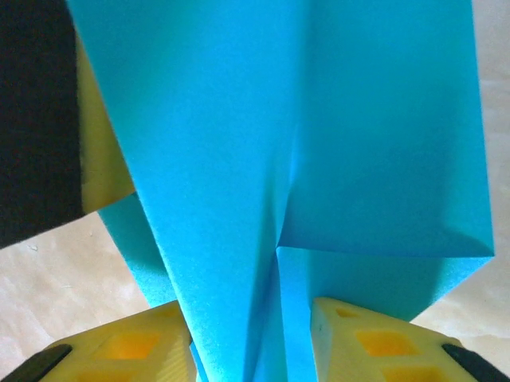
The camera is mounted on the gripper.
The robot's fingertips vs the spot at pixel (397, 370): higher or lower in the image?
Higher
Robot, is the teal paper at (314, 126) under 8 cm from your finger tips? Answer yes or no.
Yes
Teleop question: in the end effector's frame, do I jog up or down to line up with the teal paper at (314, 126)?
Up
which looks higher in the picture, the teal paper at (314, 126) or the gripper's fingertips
The teal paper at (314, 126)
